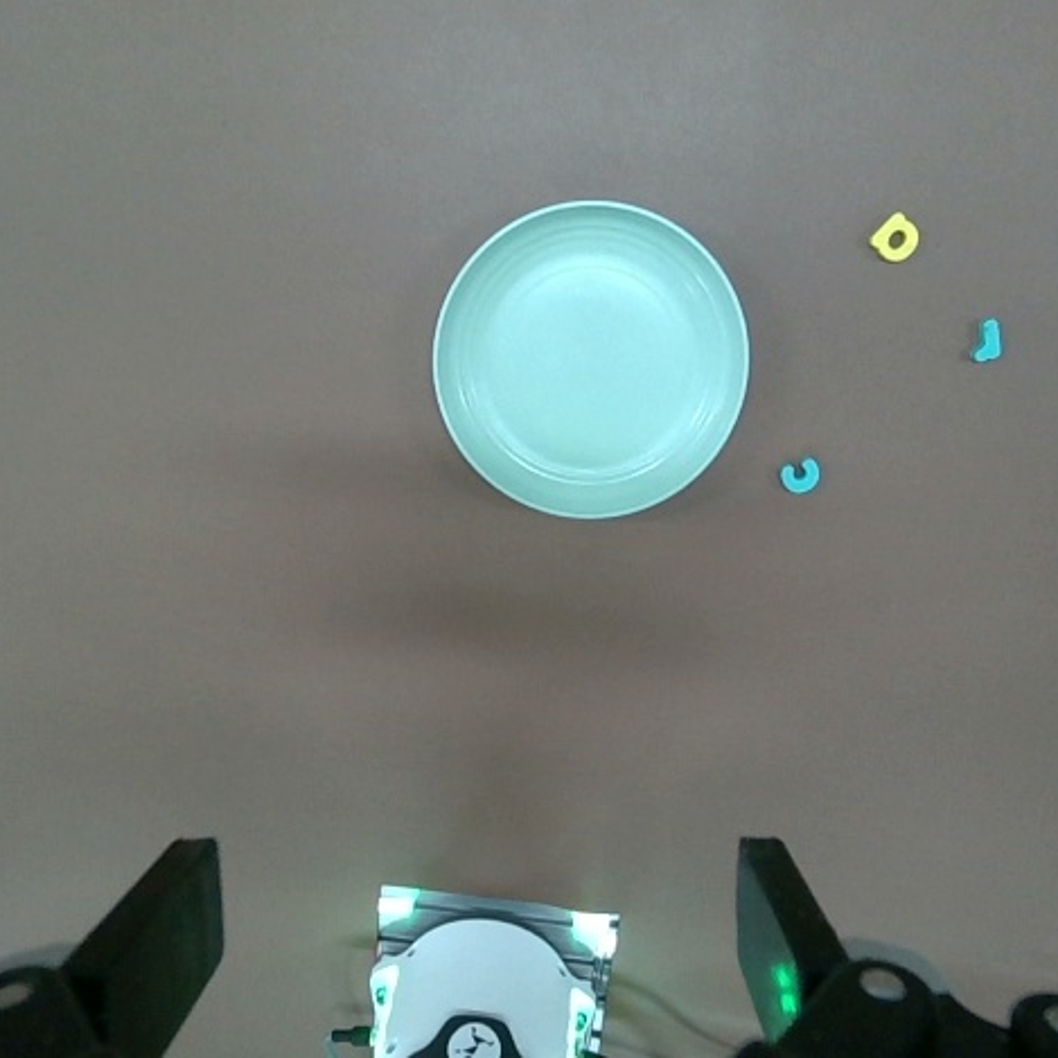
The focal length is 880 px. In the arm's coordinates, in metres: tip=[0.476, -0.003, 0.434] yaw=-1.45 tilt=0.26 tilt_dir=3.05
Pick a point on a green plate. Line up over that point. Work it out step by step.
Green plate: at (592, 353)
Where the gripper would land: (555, 401)
Gap right in the image ≈ 0.023 m
Gap up in the image ≈ 0.030 m
Image right, in the arm's axes = (cos(yaw), sin(yaw)) = (cos(-1.45), sin(-1.45)) = (0.121, -0.993)
Image up, in the arm's axes = (-sin(yaw), cos(yaw)) = (0.993, 0.121)
Move = gap right · image right + gap up · image up = 0.023 · (0.121, -0.993) + 0.030 · (0.993, 0.121) = (0.033, -0.019) m
Target = tip + move = (0.476, -0.003) + (0.033, -0.019) = (0.509, -0.022) m
Distance to move = √(0.033² + (-0.019)²) = 0.038 m
Lined up before the move (within 0.02 m)? 0.038 ≥ 0.02, so no
